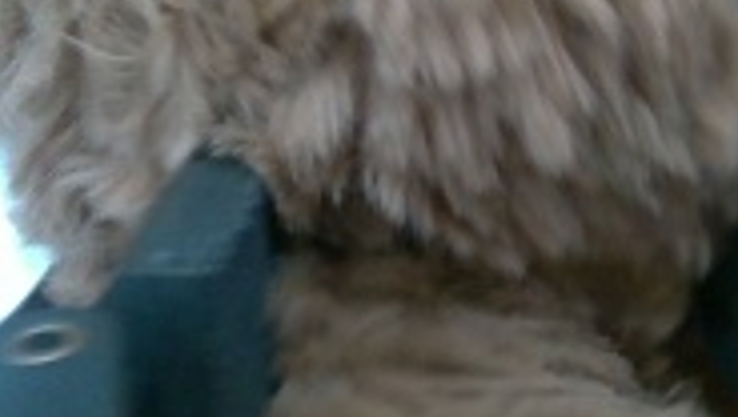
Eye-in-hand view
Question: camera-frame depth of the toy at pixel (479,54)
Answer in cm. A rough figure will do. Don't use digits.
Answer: eight centimetres

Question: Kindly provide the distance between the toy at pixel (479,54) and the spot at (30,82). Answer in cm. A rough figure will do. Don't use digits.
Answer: five centimetres

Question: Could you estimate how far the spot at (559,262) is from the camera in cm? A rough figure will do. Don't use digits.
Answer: nine centimetres

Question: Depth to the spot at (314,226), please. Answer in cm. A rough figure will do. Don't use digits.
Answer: nine centimetres

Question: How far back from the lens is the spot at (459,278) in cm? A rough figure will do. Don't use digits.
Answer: nine centimetres

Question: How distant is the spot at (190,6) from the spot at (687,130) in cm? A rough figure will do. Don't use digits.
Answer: five centimetres

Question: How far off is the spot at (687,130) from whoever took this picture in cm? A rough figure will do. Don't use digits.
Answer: eight centimetres

